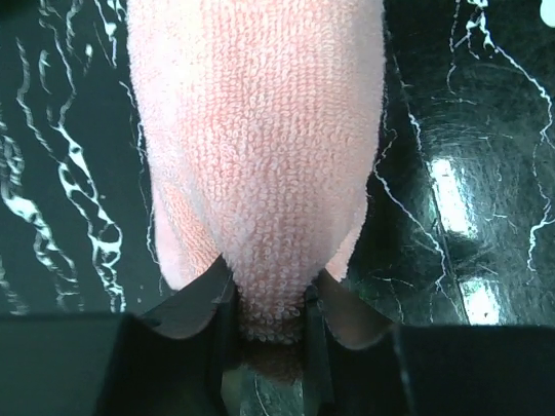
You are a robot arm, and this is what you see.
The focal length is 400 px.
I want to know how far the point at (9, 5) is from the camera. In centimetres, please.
Maybe 27.6 centimetres.
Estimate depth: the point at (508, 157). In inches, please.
Depth: 7.6 inches.
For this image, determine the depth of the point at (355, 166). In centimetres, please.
10.7 centimetres from the camera.
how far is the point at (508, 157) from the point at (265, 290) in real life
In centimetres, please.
roughly 15.4 centimetres
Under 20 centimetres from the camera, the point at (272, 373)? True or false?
true
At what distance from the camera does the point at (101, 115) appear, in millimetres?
Roughly 260 millimetres.
